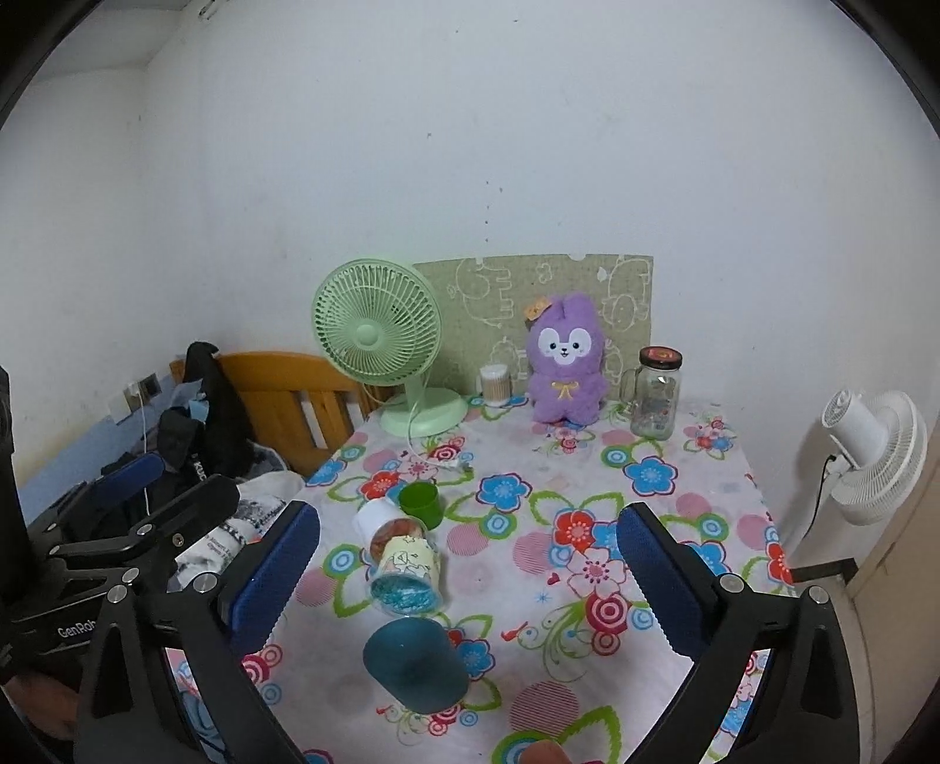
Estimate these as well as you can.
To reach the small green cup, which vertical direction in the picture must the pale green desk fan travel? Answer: down
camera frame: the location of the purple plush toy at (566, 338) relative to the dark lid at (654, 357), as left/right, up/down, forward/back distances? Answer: left 0.119 m; up 0.039 m; forward 0.092 m
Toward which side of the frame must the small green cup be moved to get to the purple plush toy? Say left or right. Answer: right
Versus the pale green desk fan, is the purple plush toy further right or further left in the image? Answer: right
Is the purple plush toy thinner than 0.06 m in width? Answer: no
